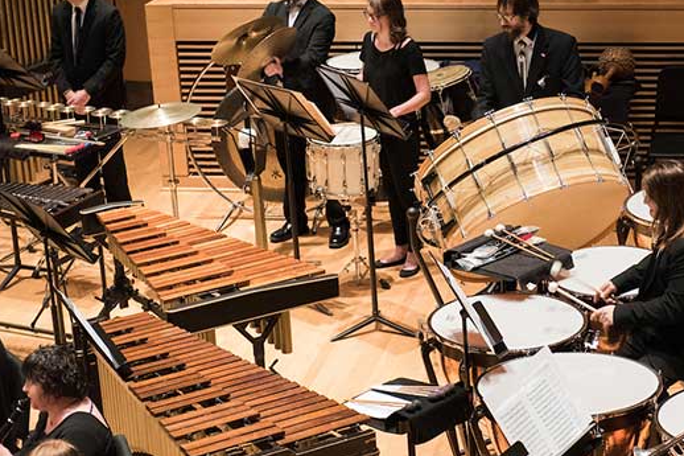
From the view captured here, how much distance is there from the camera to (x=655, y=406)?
777 cm

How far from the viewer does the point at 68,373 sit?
8013 millimetres

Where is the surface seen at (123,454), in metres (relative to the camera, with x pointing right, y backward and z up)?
(-0.62, -7.65, -0.64)

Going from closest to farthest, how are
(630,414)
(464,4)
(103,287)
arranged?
(630,414) < (103,287) < (464,4)

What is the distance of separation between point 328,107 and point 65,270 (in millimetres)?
1800

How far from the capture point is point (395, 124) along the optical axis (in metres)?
10.8

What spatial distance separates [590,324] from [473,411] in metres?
1.25

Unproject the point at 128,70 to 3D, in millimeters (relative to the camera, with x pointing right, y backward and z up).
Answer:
(-1447, -18398, 1066)

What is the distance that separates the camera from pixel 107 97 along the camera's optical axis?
16127 mm

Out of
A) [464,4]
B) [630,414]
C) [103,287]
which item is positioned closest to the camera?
[630,414]

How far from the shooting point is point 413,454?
766 centimetres

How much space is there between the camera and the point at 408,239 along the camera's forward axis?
43.0 ft

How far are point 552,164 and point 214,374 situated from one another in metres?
2.15

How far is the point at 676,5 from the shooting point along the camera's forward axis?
1387cm

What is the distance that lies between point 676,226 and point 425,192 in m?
2.01

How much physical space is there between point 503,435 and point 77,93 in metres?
6.31

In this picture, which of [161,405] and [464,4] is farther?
[464,4]

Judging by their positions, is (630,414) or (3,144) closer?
(630,414)

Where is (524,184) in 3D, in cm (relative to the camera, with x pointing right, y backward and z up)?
(69, -1024, 16)

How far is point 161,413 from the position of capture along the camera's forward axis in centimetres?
821

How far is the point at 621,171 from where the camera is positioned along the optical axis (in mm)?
10547

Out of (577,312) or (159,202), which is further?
(159,202)

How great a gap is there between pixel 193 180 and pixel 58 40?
6.78 feet
